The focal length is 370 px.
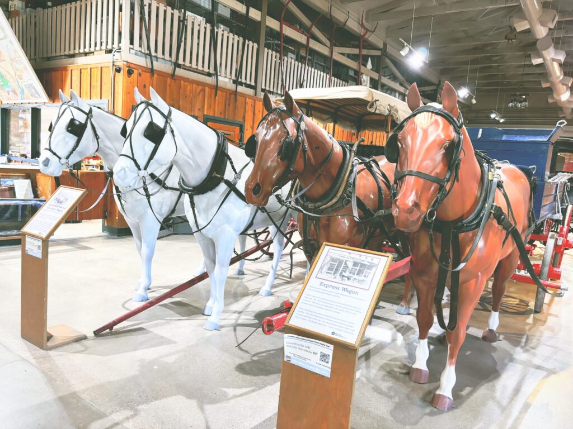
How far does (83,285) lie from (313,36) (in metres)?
9.50

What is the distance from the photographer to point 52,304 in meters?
3.80

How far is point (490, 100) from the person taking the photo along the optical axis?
20.0m

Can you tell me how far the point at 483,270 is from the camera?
2.26 meters

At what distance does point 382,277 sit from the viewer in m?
1.34

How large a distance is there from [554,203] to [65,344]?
5.28m

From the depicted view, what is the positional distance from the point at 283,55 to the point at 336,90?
695cm

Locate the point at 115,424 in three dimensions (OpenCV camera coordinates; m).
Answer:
(-0.98, 1.21, 2.12)

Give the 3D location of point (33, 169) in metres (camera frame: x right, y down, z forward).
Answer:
(-4.37, -0.78, 6.38)

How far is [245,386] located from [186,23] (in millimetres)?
7181

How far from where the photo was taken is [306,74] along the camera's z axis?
10648 mm

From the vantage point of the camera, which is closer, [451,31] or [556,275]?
[556,275]

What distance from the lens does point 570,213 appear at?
16.8ft

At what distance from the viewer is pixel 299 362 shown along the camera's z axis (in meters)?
1.41

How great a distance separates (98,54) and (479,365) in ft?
26.2

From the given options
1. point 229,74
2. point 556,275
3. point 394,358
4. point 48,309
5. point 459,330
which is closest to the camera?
point 459,330

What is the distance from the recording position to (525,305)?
4645 mm

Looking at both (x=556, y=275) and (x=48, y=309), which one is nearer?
(x=48, y=309)

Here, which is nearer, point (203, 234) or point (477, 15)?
point (203, 234)

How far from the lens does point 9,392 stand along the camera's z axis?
7.72 feet

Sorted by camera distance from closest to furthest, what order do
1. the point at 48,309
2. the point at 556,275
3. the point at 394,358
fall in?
the point at 394,358 → the point at 48,309 → the point at 556,275

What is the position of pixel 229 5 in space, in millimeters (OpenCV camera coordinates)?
(-1263, -4604, 8125)

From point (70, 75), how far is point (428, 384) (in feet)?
27.4
